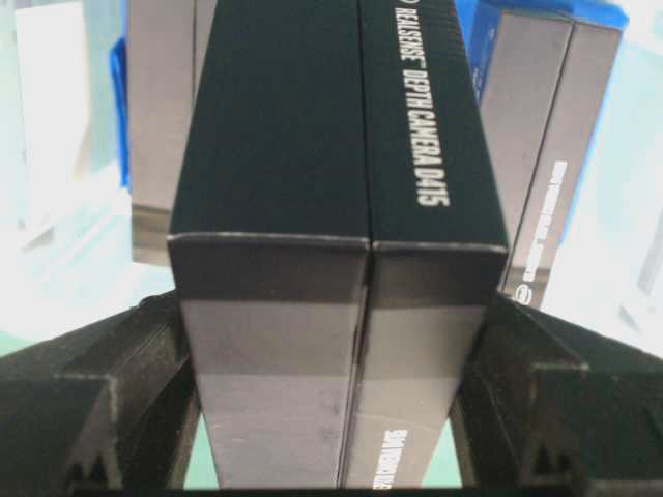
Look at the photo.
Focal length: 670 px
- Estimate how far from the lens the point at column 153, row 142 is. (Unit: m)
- 0.315 meters
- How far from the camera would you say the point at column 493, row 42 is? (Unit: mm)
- 284 millimeters
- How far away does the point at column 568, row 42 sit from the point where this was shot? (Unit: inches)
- 11.0 inches
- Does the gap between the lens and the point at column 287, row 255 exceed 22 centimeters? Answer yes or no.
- no
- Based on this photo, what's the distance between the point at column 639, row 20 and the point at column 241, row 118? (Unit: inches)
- 11.3 inches
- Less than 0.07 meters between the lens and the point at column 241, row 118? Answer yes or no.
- no
